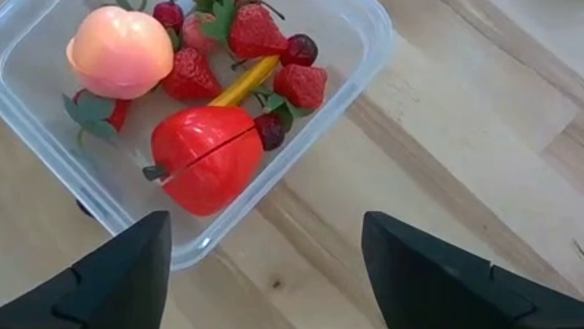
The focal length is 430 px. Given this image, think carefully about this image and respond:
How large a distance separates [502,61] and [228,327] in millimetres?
236

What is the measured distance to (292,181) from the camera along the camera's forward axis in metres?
0.269

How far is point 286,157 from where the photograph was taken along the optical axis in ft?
0.665

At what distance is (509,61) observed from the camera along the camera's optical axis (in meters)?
0.287

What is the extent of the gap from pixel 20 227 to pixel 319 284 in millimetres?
191

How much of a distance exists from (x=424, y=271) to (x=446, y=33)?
0.241 metres

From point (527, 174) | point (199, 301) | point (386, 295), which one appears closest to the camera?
point (386, 295)

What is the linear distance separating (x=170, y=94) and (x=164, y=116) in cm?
2.0

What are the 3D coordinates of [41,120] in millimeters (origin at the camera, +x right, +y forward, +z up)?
(-166, 267, 29)

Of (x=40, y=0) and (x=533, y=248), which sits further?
(x=533, y=248)

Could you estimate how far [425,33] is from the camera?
0.945ft

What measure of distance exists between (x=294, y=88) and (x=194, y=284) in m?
0.131

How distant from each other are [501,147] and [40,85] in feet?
0.979

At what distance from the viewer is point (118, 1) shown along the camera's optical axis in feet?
0.920

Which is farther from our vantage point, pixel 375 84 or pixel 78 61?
pixel 375 84

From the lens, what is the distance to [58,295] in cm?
6.0

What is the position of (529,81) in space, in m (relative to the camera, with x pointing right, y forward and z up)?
(0.146, 0.286, 0.052)

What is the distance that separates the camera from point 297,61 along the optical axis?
0.859 ft

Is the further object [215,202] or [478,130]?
[478,130]

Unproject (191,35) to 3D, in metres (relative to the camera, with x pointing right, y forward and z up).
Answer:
(-0.060, 0.251, 0.077)

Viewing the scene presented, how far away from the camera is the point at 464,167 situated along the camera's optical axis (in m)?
0.275

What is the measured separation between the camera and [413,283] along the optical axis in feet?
0.286

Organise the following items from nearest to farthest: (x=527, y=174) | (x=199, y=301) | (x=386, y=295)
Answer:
(x=386, y=295) → (x=199, y=301) → (x=527, y=174)
